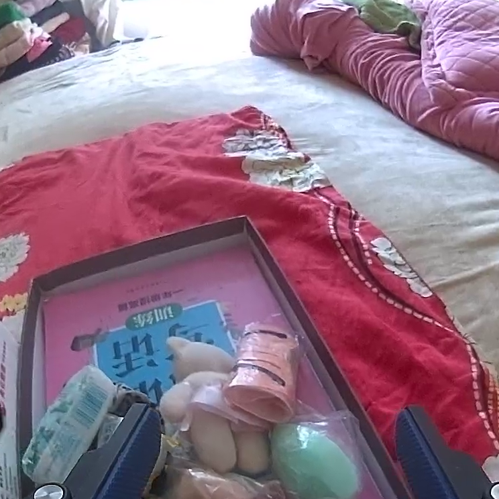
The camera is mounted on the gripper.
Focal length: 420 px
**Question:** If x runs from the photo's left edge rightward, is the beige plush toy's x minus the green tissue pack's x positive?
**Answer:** yes

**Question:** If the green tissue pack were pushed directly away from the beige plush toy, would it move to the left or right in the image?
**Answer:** left

